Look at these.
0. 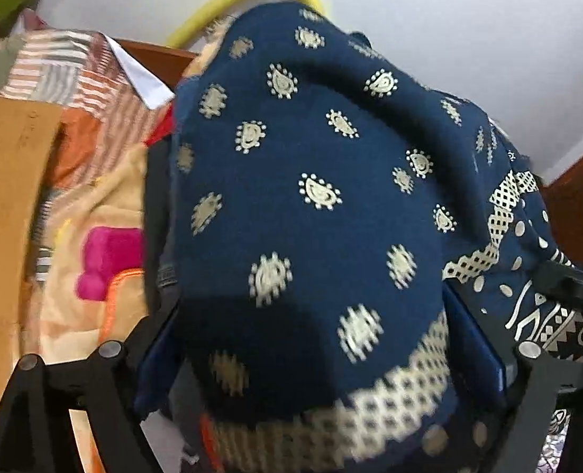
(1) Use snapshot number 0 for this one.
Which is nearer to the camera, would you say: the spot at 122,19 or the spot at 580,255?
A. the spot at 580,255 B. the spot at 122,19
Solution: B.
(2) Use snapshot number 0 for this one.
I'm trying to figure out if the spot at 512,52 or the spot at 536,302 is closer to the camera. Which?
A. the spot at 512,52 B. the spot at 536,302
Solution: B.
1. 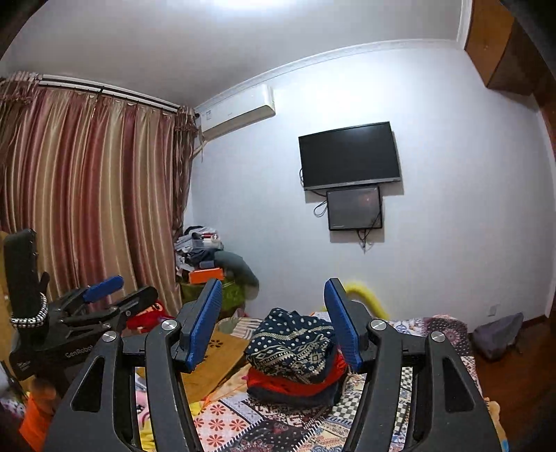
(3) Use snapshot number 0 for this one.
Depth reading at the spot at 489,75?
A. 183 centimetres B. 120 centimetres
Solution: B.
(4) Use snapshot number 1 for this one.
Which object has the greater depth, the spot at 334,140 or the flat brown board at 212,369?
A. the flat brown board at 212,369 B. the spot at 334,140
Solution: B.
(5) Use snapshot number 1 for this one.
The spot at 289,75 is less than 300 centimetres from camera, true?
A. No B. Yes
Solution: B.
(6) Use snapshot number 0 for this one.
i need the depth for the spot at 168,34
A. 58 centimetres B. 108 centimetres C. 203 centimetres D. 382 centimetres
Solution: B.
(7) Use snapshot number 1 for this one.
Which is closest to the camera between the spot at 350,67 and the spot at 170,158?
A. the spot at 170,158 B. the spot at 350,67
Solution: B.
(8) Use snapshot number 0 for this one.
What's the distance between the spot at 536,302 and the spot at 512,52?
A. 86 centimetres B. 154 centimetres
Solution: B.
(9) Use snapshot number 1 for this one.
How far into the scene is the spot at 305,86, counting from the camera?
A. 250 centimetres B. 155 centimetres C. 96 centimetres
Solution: B.
